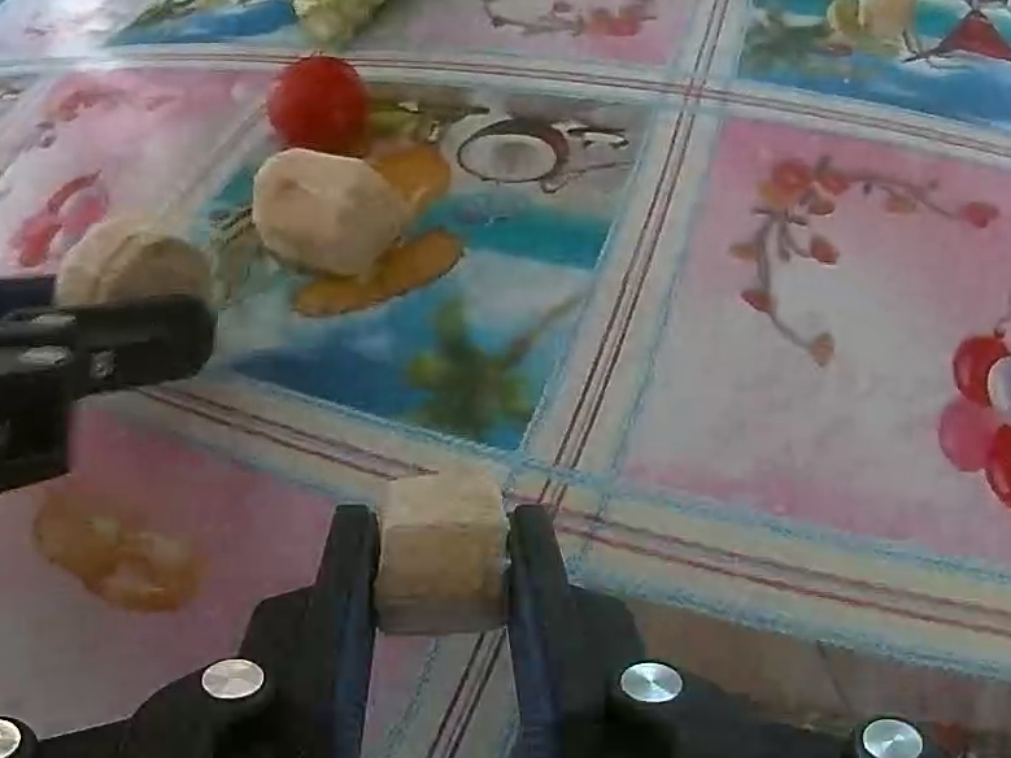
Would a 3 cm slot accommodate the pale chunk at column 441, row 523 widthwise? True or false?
true

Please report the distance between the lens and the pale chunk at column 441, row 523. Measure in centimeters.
10.7

